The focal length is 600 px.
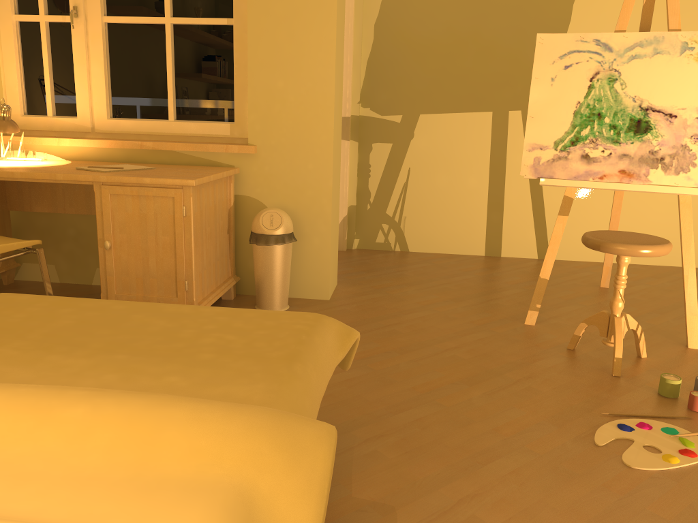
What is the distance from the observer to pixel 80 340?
1539 millimetres

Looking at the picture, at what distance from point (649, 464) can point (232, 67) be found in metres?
2.72

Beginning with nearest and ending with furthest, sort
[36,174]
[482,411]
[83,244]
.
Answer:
[482,411] → [36,174] → [83,244]

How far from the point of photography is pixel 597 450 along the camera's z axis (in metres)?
1.92

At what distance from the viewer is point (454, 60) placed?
4.35m

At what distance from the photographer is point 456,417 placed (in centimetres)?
210

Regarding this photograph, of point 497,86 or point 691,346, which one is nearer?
point 691,346

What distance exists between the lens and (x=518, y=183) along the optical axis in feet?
14.7

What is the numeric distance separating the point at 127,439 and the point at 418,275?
121 inches

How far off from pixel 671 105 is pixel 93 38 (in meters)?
2.99

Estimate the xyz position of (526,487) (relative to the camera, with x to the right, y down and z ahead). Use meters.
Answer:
(0.50, 0.64, 1.71)

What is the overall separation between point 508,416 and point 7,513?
164 cm

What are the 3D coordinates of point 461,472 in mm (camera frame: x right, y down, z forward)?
(329, 619, 1773)

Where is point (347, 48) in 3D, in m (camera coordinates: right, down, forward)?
(-0.01, -1.52, 4.31)

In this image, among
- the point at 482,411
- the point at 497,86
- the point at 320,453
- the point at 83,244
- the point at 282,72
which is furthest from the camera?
the point at 497,86

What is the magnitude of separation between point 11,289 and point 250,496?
300cm

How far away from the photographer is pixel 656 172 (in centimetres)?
282

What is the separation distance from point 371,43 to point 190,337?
11.0ft

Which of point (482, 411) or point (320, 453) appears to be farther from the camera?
point (482, 411)

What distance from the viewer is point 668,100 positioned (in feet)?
9.20

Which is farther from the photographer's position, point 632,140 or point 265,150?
point 265,150

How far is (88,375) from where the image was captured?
134cm

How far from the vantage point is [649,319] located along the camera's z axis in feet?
10.6
